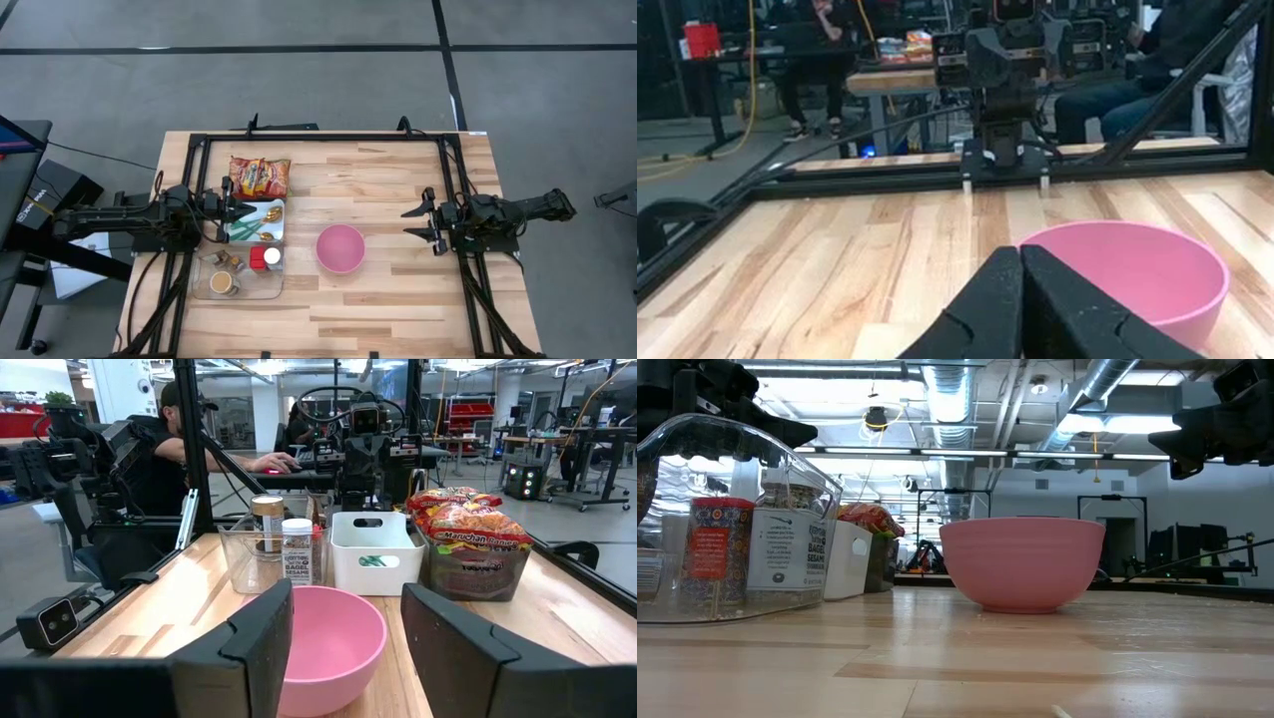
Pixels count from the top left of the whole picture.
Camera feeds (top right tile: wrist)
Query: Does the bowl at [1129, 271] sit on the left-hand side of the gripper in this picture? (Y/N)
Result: N.
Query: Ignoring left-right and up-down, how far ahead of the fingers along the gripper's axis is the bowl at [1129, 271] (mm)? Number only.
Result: 273
